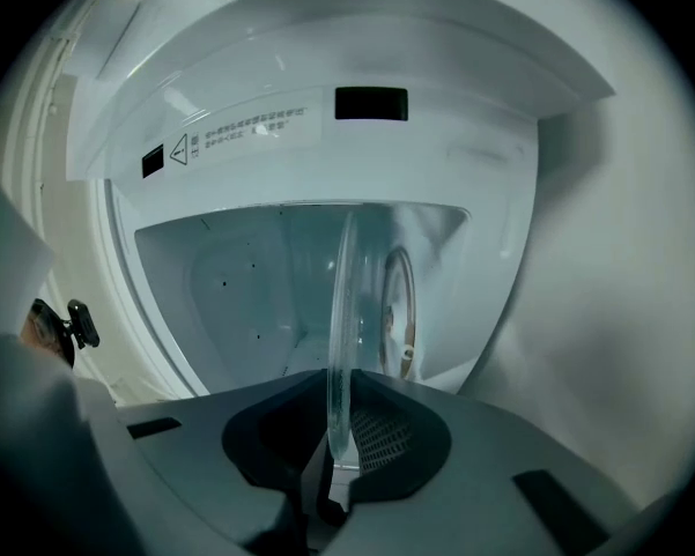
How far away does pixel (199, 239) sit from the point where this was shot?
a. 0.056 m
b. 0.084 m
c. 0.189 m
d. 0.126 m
d.
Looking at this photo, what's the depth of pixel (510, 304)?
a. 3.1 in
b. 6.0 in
a.
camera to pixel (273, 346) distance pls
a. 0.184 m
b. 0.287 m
b.
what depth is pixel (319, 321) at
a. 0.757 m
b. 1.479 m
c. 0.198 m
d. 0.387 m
d.
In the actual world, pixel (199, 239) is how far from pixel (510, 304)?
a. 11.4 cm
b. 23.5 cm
b.
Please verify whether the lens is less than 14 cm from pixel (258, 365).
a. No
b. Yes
a.
